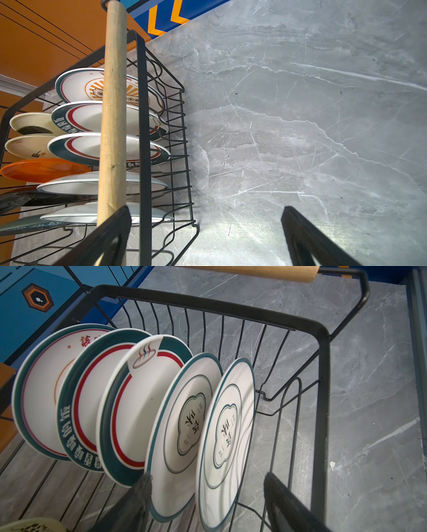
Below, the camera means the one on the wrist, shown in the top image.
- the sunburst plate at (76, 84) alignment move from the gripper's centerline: left 21.7 centimeters, then up 3.7 centimeters
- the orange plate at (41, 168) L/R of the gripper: left
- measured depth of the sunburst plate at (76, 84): 24.9 centimeters
